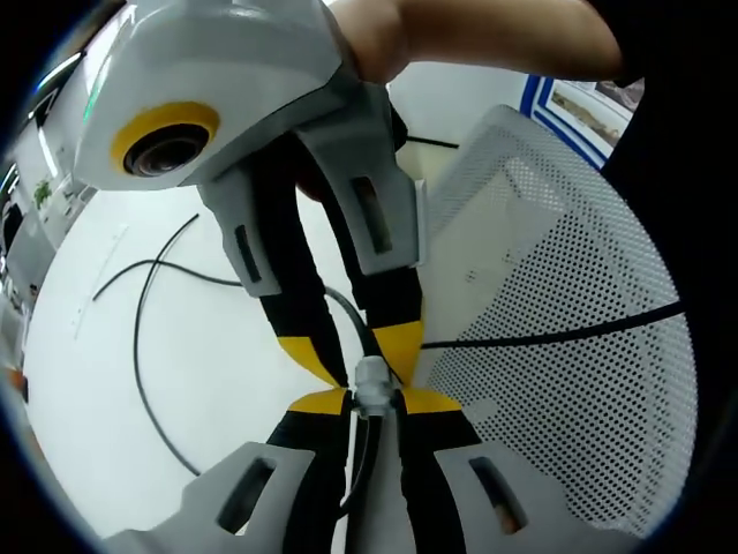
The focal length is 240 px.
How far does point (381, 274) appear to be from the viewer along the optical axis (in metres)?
0.087

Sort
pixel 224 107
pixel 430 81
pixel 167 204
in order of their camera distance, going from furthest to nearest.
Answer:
1. pixel 430 81
2. pixel 167 204
3. pixel 224 107

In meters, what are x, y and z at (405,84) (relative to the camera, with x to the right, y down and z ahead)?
(0.274, -1.602, 1.535)

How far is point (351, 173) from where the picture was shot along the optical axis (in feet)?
0.235

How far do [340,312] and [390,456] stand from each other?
16.7cm

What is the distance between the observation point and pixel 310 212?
0.361 m

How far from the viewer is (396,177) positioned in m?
0.070

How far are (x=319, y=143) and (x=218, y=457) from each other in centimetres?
29.0

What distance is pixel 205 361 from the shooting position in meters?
0.224

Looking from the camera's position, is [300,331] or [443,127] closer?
[300,331]

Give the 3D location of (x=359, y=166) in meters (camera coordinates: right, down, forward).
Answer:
(-0.004, -0.035, 0.070)

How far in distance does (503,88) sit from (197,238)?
7.482 ft

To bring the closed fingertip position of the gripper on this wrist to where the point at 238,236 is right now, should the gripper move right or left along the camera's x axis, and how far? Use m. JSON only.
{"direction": "left", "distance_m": 0.061}

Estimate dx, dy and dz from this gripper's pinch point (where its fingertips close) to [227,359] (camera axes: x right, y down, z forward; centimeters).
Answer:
(-16.6, 3.2, 11.5)

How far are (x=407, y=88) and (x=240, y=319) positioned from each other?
2136 millimetres

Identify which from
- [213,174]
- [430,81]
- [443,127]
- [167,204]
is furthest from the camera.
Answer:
[443,127]

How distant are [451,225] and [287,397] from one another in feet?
0.757

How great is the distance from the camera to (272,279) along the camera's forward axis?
96 millimetres

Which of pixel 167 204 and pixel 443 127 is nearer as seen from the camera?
pixel 167 204

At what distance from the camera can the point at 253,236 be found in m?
0.088

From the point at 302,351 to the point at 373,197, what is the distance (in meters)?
0.078

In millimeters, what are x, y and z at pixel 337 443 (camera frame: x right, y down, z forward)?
(-11, 51, 63)

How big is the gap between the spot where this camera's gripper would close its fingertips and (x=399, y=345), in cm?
3.6

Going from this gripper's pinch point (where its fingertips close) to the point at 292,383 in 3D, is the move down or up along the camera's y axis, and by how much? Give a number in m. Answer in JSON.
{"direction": "down", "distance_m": 0.049}

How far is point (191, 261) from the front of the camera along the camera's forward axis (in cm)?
29.8

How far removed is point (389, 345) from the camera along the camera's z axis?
0.100m

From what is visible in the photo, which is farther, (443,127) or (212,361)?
(443,127)
